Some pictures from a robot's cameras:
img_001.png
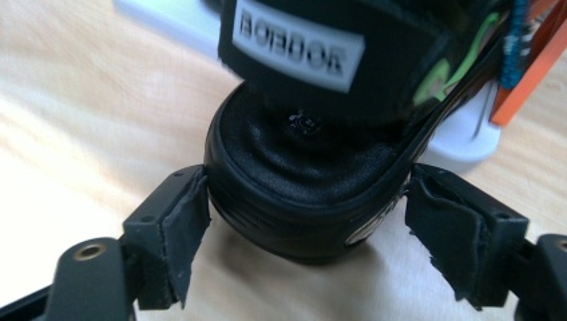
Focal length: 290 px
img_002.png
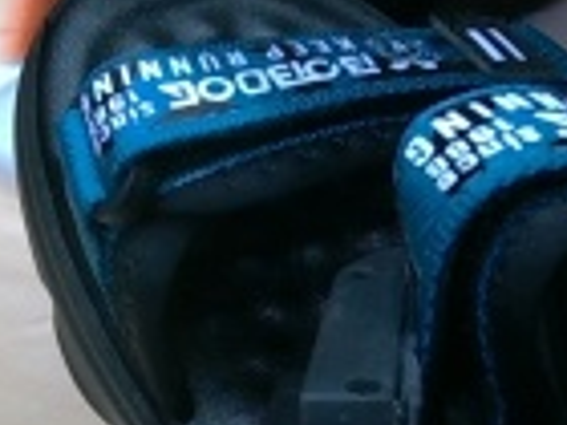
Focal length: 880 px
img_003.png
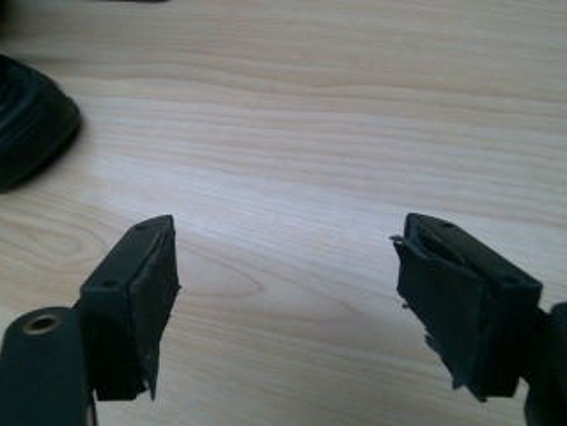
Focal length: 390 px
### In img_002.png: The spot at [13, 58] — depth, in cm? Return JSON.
{"value_cm": 29.1}

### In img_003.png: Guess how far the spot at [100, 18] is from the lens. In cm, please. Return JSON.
{"value_cm": 27.2}

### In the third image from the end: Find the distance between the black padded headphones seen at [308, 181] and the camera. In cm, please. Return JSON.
{"value_cm": 7.5}

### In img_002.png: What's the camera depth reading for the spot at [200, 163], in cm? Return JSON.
{"value_cm": 11.8}

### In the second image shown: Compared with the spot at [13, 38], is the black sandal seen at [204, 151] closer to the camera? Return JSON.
{"value": true}

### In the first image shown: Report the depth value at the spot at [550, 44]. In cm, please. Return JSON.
{"value_cm": 12.3}

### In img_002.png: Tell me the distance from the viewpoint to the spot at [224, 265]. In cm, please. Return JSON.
{"value_cm": 12.2}

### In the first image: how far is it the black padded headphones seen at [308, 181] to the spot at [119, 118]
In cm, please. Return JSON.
{"value_cm": 10.8}

